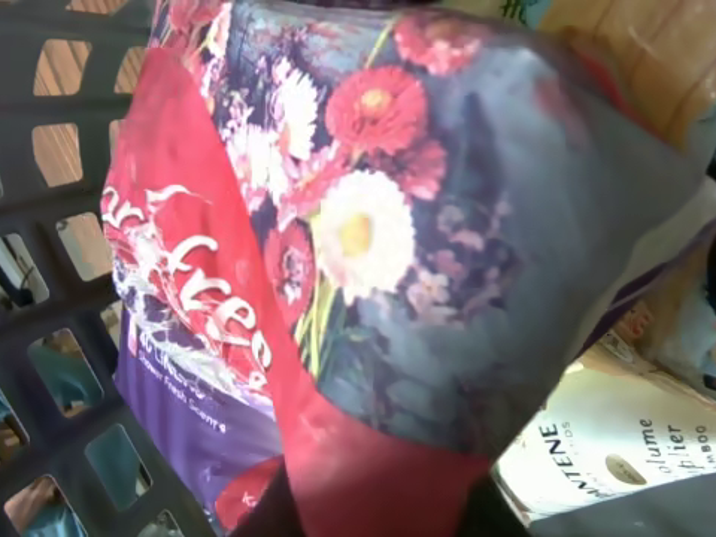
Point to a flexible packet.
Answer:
(384,252)

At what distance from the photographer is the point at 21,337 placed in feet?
0.48

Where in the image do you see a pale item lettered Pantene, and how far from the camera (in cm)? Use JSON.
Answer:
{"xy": [622, 440], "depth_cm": 12.2}

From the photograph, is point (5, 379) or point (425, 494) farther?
point (5, 379)

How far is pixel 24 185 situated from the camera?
14.7 centimetres

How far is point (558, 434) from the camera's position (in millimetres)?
132

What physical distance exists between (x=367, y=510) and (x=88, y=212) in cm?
14.5

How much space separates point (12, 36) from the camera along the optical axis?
11.8 centimetres

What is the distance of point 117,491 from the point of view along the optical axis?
159 mm

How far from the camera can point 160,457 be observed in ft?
0.56

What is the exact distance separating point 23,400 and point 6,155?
7.1cm

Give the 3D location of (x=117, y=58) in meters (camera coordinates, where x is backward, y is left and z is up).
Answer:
(-0.142, 0.070, 0.061)

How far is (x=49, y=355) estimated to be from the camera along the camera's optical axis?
0.15 m

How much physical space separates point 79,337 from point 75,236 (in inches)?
1.30

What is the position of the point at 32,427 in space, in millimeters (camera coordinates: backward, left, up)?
(-144, 96, -47)

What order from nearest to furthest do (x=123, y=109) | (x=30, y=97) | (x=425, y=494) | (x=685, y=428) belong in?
(x=425, y=494)
(x=685, y=428)
(x=30, y=97)
(x=123, y=109)

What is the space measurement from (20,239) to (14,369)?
0.04 metres

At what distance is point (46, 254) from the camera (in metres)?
0.15

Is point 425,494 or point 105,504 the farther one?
point 105,504
